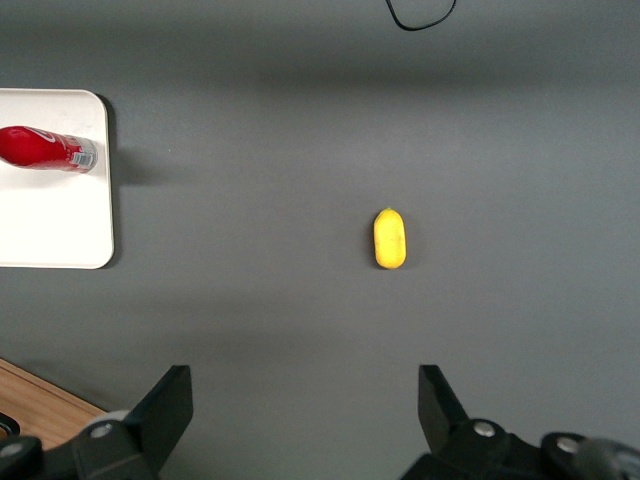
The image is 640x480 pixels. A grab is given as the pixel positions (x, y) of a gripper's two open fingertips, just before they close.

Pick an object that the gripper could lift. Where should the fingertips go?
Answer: [[366, 238], [408, 237]]

